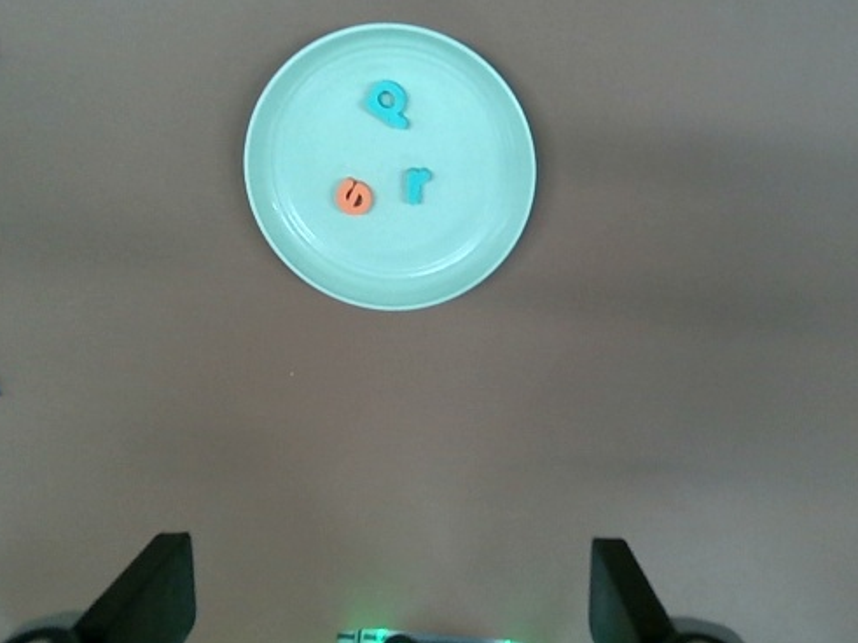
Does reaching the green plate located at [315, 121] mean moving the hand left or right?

Left

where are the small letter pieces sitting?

They're on the round plate.

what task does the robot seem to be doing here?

moving small letters on or off a plate

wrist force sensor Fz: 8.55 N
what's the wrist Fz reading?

The wrist Fz reading is 8.55 N.

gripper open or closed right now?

open

